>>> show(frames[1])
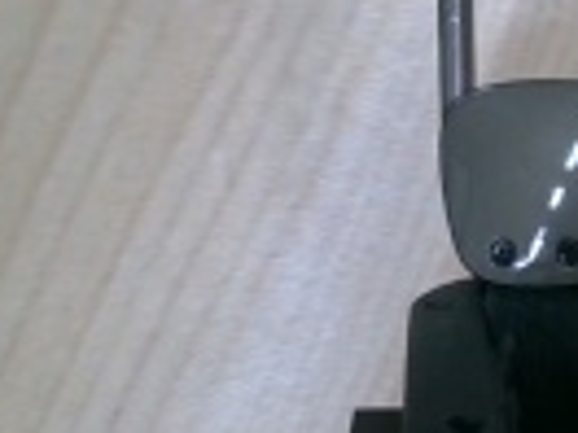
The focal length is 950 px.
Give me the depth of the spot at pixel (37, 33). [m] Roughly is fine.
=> 0.15
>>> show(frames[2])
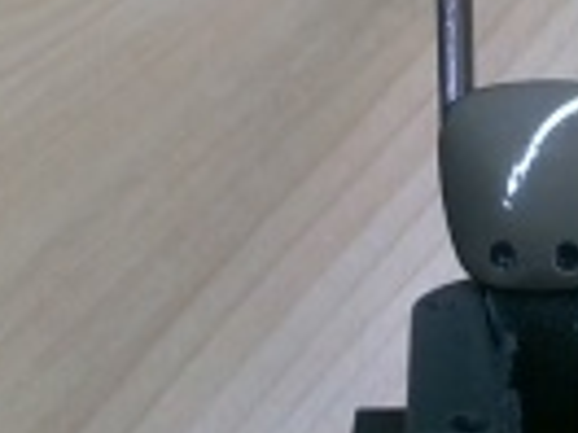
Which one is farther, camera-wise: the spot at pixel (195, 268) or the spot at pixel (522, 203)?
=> spot at pixel (195, 268)
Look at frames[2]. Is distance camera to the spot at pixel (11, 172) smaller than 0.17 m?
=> No
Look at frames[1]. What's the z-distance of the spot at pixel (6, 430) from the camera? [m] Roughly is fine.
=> 0.15
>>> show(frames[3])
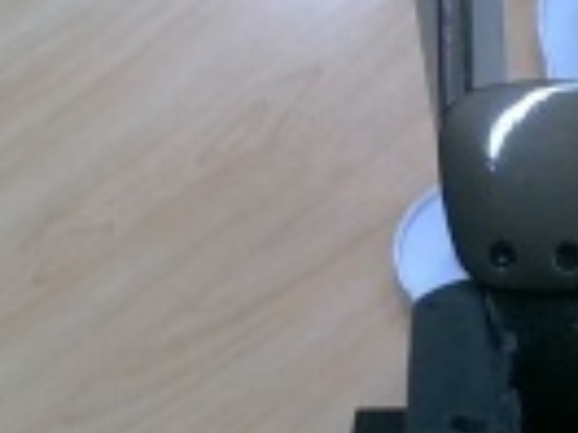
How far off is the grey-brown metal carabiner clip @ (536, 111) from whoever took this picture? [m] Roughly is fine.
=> 0.10
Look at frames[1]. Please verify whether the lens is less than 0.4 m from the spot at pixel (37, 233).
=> Yes
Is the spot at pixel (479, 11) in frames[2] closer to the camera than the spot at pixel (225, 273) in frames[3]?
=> Yes
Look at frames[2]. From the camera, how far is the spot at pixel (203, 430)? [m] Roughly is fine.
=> 0.23
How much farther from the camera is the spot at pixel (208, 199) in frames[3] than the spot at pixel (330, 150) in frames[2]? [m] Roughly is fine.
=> 0.10
